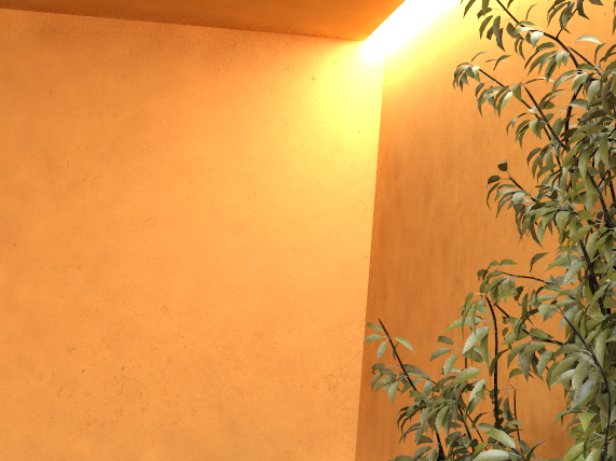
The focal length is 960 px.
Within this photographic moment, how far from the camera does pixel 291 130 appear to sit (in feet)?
18.3

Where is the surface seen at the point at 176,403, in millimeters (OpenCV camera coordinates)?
(-759, 1000, 5460)

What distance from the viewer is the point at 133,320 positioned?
5.43 metres

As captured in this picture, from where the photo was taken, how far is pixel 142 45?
5455 mm

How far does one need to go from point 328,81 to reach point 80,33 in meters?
1.45

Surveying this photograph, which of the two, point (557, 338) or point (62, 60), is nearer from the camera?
point (557, 338)

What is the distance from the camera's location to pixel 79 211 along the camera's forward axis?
5386 mm

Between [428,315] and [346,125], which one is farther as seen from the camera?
[346,125]

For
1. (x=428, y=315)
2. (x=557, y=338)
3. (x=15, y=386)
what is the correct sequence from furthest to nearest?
(x=15, y=386) > (x=428, y=315) > (x=557, y=338)

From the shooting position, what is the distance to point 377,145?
5655 mm

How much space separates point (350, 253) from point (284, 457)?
4.10 ft

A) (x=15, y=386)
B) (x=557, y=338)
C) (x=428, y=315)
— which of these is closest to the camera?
(x=557, y=338)

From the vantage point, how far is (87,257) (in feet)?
17.7

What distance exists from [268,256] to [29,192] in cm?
142

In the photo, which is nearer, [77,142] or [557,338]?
[557,338]

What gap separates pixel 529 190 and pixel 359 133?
2.42m

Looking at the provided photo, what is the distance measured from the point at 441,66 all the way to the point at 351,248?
1.48 m

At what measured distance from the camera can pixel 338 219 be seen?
221 inches

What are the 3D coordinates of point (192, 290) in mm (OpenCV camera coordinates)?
(-666, 345, 5480)

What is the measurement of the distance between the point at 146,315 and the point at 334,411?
1.24 meters

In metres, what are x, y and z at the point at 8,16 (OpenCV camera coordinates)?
(-1.70, -1.22, 5.34)

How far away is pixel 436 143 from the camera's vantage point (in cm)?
445

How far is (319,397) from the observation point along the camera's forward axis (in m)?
5.59
